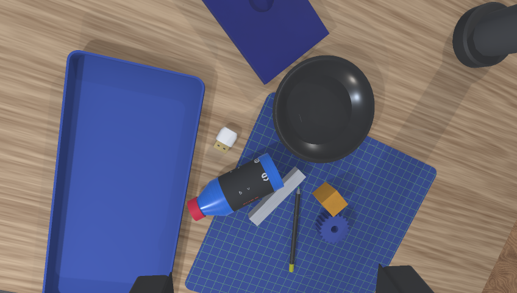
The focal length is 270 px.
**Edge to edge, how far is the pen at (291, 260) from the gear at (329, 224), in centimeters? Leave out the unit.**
2.9

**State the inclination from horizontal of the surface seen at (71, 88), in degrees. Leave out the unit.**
90

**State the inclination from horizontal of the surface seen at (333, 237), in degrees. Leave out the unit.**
0

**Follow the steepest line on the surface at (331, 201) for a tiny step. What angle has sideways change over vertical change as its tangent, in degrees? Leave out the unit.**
90

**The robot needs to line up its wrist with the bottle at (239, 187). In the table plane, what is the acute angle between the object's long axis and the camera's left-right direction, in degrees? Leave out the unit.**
25

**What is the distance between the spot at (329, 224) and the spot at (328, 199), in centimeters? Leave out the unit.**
5.4

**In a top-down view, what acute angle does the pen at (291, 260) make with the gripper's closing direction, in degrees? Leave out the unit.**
86

